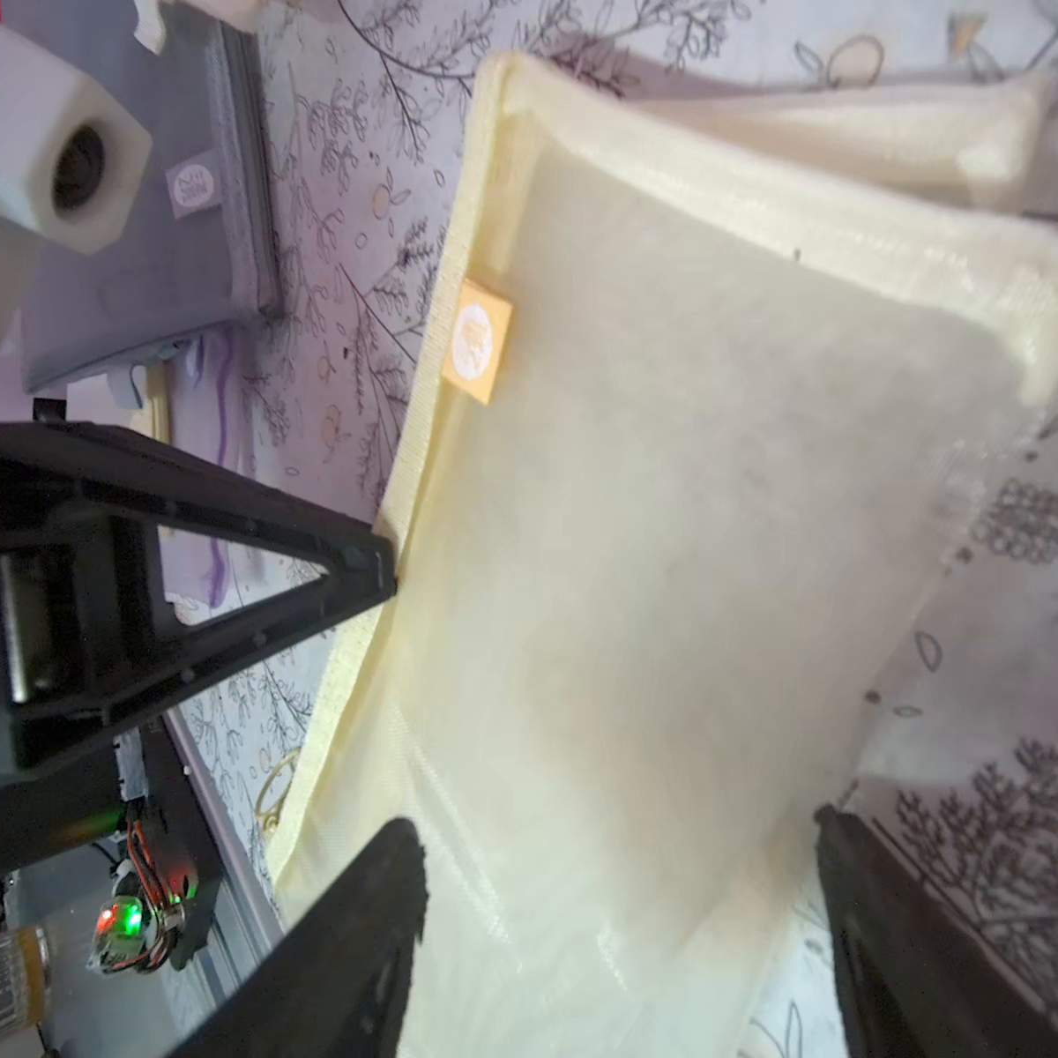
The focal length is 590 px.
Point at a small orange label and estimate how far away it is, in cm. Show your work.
Position in the image: (483, 310)
Edges: (465, 390), (488, 292)
Size in pixels = √((488 - 465)² + (390 - 292)²) = 101 px
Real size ≈ 2.2 cm
Distance from the camera = focal length × real size / size in pixels = 590 × 2.2 / 101 = 12.9 cm
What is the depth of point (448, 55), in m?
0.151
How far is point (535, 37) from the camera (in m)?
0.131
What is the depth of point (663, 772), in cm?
11.7
